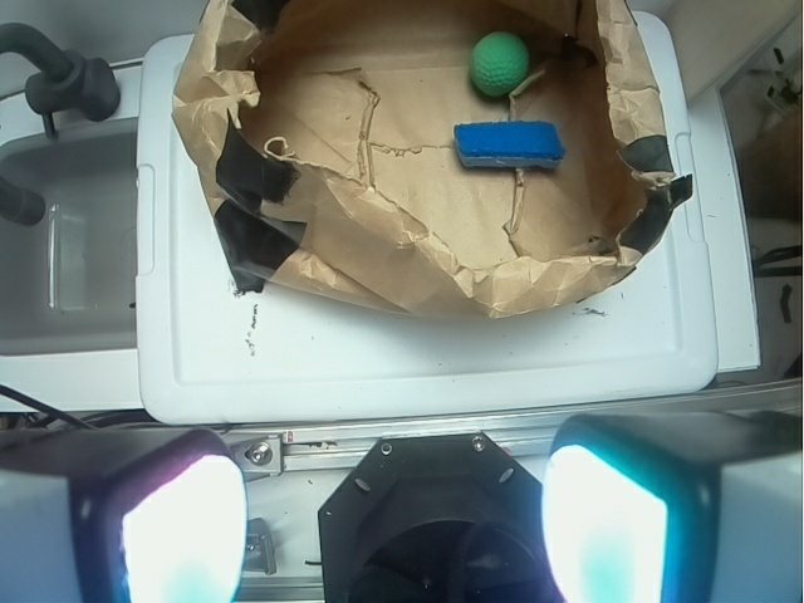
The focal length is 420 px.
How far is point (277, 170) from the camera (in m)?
0.192
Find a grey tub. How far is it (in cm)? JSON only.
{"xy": [63, 239], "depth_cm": 31.1}
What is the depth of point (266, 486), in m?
0.290
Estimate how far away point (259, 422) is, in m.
0.295
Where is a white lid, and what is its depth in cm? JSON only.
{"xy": [415, 352], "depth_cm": 29.6}
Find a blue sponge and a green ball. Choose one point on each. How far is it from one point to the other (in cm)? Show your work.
Blue sponge: pixel (509, 145), depth ≈ 28.5 cm
Green ball: pixel (499, 63), depth ≈ 28.5 cm
Offset in the image plane ≈ 6.0 cm
Depth offset = 28.5 - 28.5 = 0.0 cm
Total distance = √(offset in the image plane² + depth offset²) = √(6.0² + 0.0²) = 6.0 cm
